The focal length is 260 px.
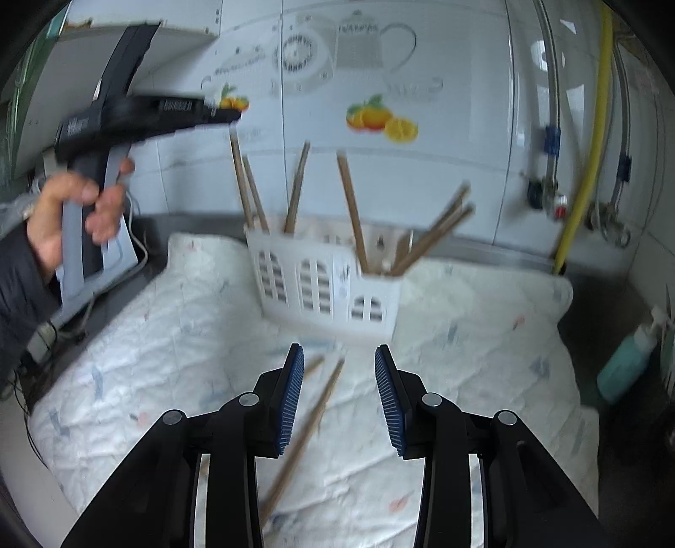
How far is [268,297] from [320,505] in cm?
26.2

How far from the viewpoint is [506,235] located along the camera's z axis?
0.323 meters

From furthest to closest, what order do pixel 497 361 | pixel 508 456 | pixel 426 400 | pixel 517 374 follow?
1. pixel 497 361
2. pixel 517 374
3. pixel 426 400
4. pixel 508 456

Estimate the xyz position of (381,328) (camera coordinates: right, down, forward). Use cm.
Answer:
(5.4, 5.0, 30.7)

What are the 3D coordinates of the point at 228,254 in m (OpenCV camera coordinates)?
(-0.204, -0.060, 0.456)

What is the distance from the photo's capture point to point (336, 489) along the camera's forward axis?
7.09 inches

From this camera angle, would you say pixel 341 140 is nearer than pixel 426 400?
No

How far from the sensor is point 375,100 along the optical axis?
0.280 metres

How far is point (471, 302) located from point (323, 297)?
22.7 centimetres

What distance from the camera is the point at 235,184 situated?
414mm

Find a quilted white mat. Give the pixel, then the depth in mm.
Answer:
(168, 358), 297 mm

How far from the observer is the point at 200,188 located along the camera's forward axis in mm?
440

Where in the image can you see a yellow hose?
(601,126)

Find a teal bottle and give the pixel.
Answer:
(629, 353)

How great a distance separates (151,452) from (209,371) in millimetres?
273

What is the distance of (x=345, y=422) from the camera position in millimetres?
240

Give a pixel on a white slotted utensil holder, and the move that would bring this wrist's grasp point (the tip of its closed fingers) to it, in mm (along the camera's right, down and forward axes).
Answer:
(325, 273), offset (-14, -50, 152)

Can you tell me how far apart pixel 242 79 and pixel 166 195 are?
0.325 metres

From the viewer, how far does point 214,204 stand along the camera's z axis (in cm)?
45.1

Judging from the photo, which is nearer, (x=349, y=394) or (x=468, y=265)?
(x=349, y=394)

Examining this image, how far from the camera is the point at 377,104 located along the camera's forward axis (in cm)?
28.3
